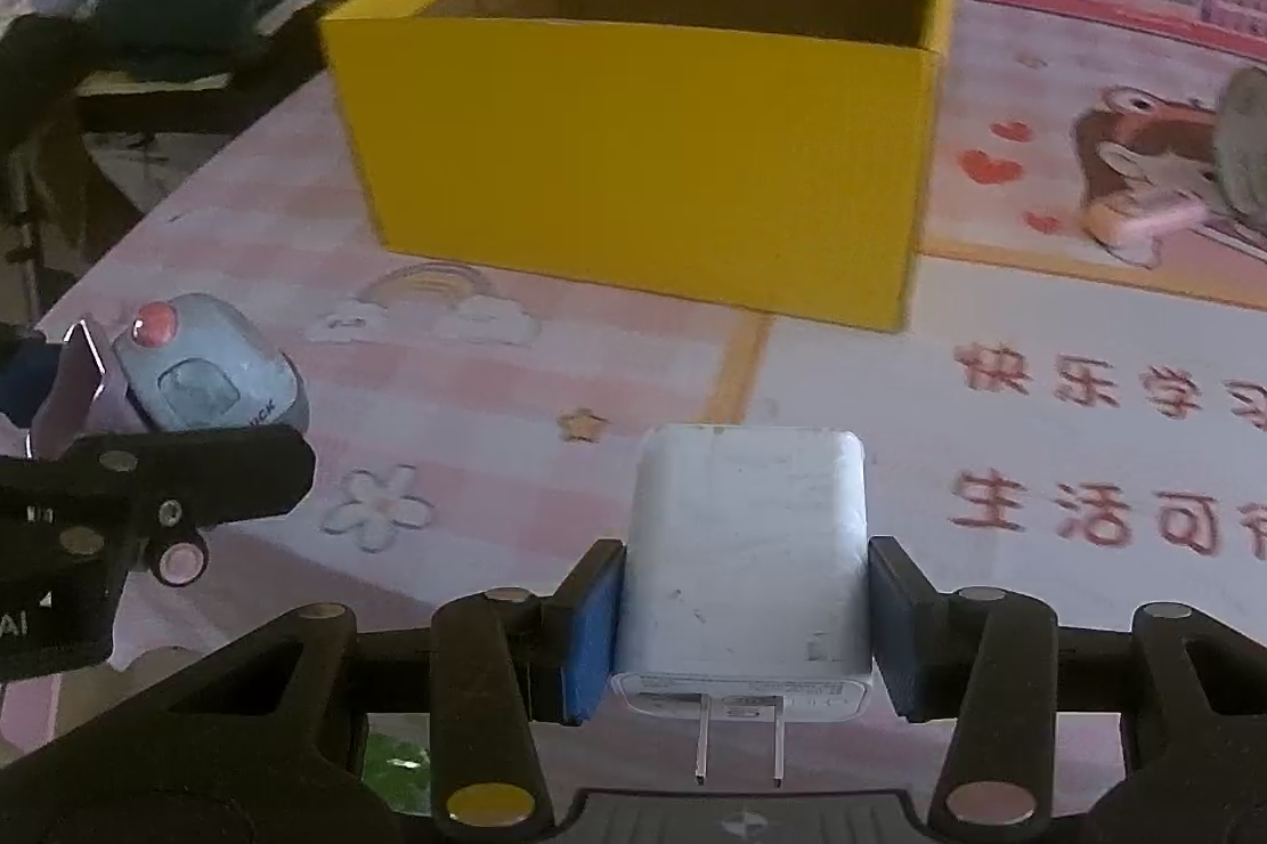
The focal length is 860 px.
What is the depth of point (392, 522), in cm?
26.5
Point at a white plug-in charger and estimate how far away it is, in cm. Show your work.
Location: (747, 556)
Endpoints: (741, 722), (747, 425)
Apparent span = √((747 − 741)² + (722 − 425)²) = 297 px
Actual span ≈ 4.9 cm
Distance from the camera = focal length × actual span / apparent span = 860 × 4.9 / 297 = 14.2 cm
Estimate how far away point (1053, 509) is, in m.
0.268
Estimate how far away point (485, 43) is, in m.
0.283
